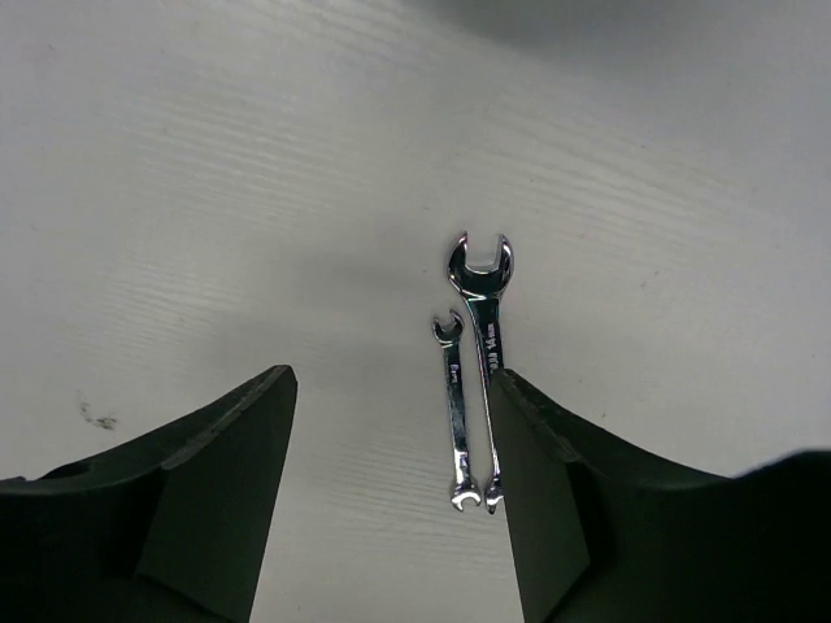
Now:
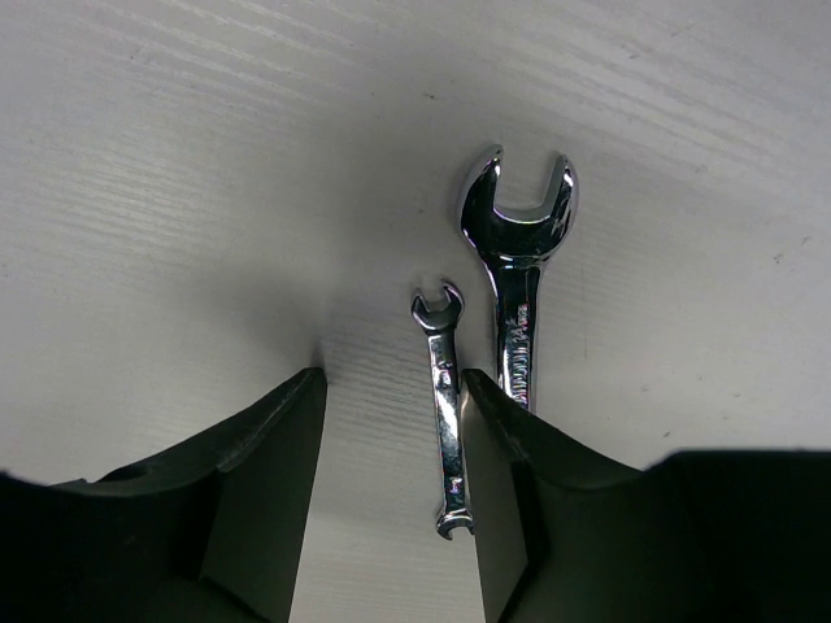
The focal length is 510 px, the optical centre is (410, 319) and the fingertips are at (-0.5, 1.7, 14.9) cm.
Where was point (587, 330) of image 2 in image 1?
[533, 339]
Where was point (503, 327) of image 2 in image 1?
[479, 339]
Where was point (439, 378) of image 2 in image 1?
[449, 376]
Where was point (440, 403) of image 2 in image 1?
[451, 396]
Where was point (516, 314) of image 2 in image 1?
[487, 330]
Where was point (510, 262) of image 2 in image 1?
[479, 297]
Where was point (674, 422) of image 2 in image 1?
[606, 405]
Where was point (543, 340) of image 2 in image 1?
[506, 347]
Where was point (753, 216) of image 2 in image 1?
[620, 261]
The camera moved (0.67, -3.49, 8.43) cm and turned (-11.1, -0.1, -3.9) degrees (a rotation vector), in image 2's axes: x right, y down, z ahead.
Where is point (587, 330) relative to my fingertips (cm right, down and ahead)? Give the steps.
Same point in image 1: (533, 339)
Lens distortion: small
Without the rotation = (533, 339) rotated by (11.1, 0.1, 3.9) degrees = (537, 248)
Disparity in y = 248 - 330 = -82 px
Pixels from centre = 248 - 319 = -71 px
Depth = (focal length * move down - pixels from centre * move ahead) / disparity = (510 * (-3.49) - (-71) * 8.43) / (-82) = (-1779.9 - (-598.53)) / (-82) = -1181.37 / (-82) = 14.4 cm
Right of the camera = (x - centre x) * depth / focal length = (587 - 410) * 14.4 / 510 = 5.0 cm
Down from the camera = (y - centre y) * depth / focal length = (330 - 319) * 14.4 / 510 = 0.3 cm
From the fingertips = (right, down, depth) - fingertips = (5.0, 0.3, 14.4) - (-0.5, 1.7, 14.9) = (5.5, -1.4, -0.5) cm
Between the fingers? no
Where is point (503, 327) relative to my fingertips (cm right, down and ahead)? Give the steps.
Same point in image 1: (479, 339)
Lens distortion: small
Without the rotation = (479, 339) rotated by (11.1, 0.1, 3.9) degrees = (482, 244)
Disparity in y = 244 - 327 = -83 px
Pixels from centre = 244 - 319 = -75 px
Depth = (focal length * move down - pixels from centre * move ahead) / disparity = (510 * (-3.49) - (-75) * 8.43) / (-83) = (-1779.9 - (-632.25)) / (-83) = -1147.65 / (-83) = 13.8 cm
Right of the camera = (x - centre x) * depth / focal length = (503 - 410) * 13.8 / 510 = 2.5 cm
Down from the camera = (y - centre y) * depth / focal length = (327 - 319) * 13.8 / 510 = 0.2 cm
From the fingertips = (right, down, depth) - fingertips = (2.5, 0.2, 13.8) - (-0.5, 1.7, 14.9) = (3.0, -1.5, -1.1) cm
Between the fingers? maybe
